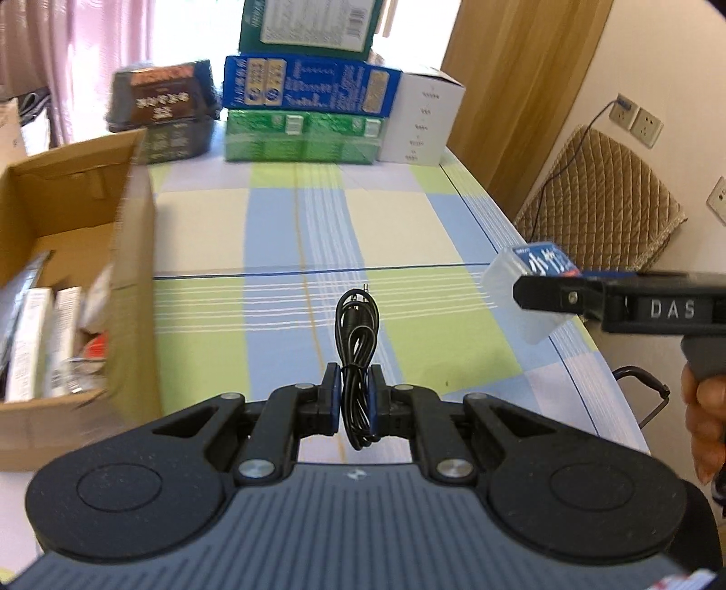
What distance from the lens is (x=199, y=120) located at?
1.463 ft

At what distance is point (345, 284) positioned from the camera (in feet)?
1.271

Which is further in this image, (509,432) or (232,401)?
(232,401)

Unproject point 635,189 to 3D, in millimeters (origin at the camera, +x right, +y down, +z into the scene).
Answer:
(703, -252, 608)

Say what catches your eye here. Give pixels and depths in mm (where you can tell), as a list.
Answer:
- cardboard box (136, 254): 248 mm
- coiled black audio cable (356, 359)

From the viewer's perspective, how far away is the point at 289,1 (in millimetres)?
334

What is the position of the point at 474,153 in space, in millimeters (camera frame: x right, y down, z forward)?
(332, -383, 856)

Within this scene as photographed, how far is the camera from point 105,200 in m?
0.341

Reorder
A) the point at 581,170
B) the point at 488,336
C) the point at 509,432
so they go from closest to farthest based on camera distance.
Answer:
the point at 509,432 → the point at 488,336 → the point at 581,170

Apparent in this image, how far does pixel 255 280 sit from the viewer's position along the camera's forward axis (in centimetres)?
36.4

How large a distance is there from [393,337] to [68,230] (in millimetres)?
457

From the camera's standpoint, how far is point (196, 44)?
1131 millimetres

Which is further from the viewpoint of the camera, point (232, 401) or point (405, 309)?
point (405, 309)

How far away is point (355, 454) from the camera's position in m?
0.259

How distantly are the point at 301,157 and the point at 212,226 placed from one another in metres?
0.212

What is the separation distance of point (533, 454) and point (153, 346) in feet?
1.001

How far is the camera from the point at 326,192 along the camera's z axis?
50.1 centimetres

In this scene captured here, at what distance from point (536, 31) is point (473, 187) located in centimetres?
50.9
